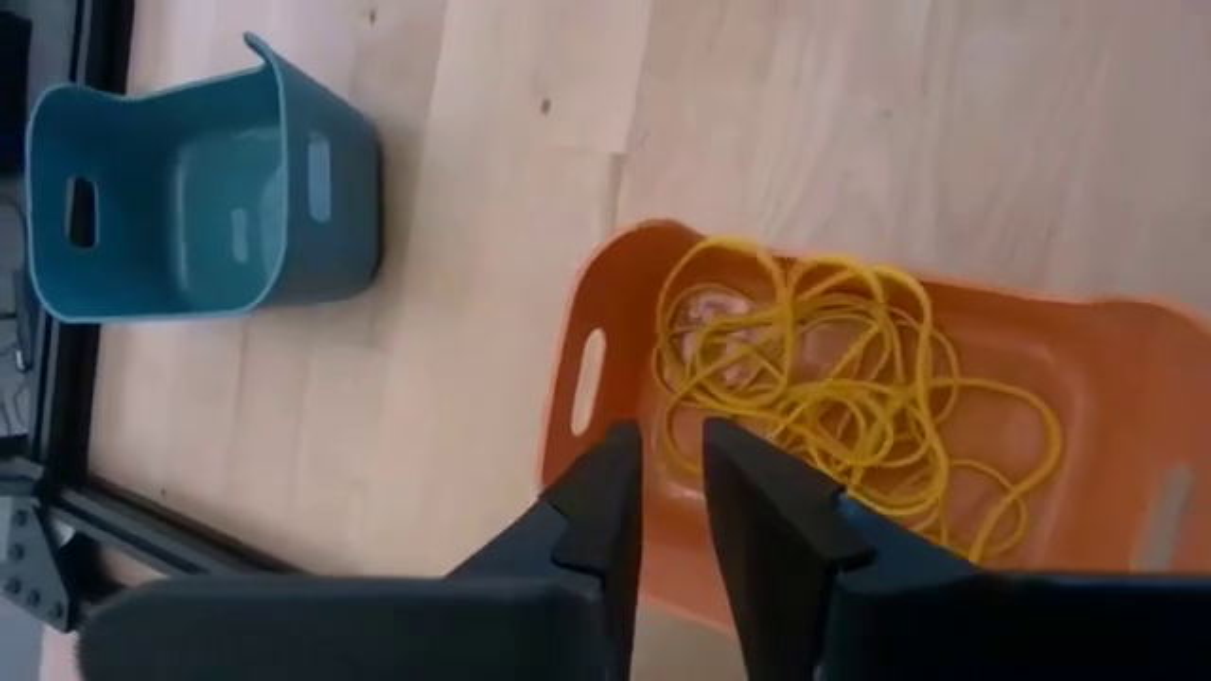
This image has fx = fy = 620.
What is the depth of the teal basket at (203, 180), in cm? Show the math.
Physical size ≈ 10.8 cm
Edge pixels: (193, 83), (213, 315)
Size in the image = √((213 - 193)² + (315 - 83)²) = 233 px
Distance from the camera = focal length × physical size / size in the image = 620 × 10.8 / 233 = 28.7 cm
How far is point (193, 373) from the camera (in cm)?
31.0
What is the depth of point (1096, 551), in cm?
16.5
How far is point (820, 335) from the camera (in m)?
0.204
